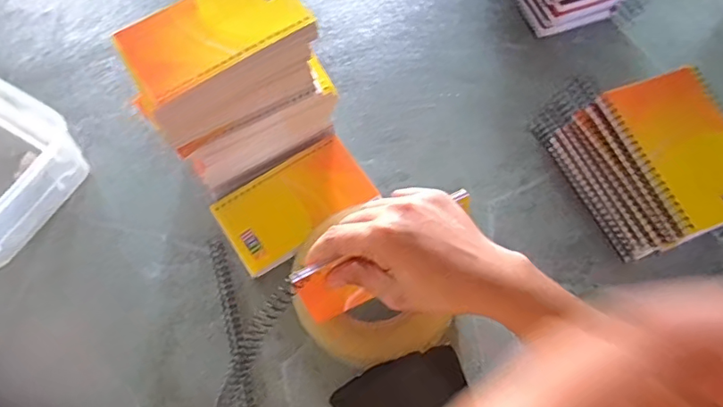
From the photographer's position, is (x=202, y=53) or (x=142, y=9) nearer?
(x=202, y=53)

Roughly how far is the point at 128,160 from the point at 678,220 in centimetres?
50.0

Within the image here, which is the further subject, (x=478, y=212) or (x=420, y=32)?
(x=420, y=32)

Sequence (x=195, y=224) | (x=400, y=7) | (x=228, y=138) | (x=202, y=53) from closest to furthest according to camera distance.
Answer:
(x=202, y=53) → (x=228, y=138) → (x=195, y=224) → (x=400, y=7)

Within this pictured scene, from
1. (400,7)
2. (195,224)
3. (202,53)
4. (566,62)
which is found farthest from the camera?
(400,7)

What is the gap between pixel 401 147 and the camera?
53.0cm

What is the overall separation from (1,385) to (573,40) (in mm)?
632

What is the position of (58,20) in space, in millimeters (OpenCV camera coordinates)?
(-354, -213, 653)

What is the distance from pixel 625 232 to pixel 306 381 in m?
0.29

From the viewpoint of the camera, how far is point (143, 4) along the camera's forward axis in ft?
2.16

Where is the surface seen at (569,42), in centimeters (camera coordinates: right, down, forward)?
(22.6, -17.3, 57.3)

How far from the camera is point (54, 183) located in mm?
529

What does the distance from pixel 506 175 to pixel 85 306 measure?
405 mm

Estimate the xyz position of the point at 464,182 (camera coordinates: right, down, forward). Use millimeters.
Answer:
(100, -19, 505)

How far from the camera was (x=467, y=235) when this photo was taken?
31.8 centimetres

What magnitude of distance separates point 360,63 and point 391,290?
0.34 metres

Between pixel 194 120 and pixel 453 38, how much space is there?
0.31 meters

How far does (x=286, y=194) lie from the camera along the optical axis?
0.47 metres

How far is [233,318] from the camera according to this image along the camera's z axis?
46.2cm

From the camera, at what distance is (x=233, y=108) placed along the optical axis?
42.7 cm

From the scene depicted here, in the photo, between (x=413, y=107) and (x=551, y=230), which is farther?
(x=413, y=107)

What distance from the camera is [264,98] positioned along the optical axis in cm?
44.0

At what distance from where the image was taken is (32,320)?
47.7cm
